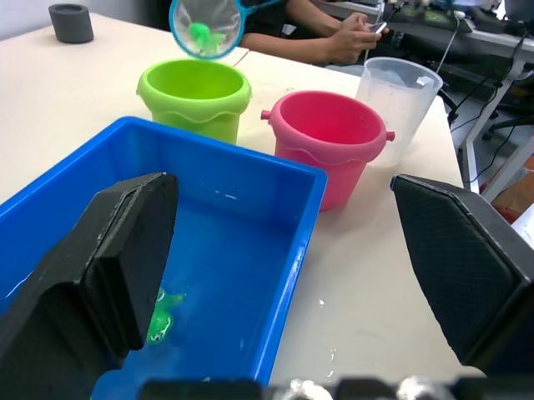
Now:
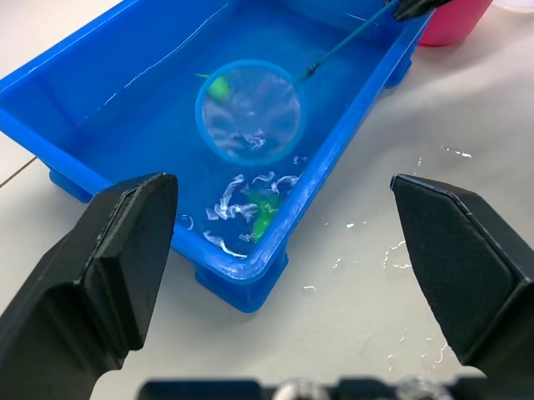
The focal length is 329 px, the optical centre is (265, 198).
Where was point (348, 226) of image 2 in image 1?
out of view
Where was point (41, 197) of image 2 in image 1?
out of view
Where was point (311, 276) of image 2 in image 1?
out of view
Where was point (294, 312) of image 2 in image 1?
out of view
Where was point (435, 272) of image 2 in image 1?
on the gripper
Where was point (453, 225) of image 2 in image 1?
on the gripper
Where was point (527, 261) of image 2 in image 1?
on the gripper
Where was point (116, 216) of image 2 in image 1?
on the gripper
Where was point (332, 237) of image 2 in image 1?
out of view
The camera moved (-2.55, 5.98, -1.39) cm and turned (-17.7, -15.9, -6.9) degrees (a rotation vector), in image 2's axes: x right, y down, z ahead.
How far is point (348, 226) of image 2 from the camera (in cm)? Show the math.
Match in image 1: out of view, so can't triangulate
Depth by eye ≈ 25.2 cm
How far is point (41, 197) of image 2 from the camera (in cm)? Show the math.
Match in image 1: out of view, so can't triangulate
Depth by eye ≈ 25.1 cm
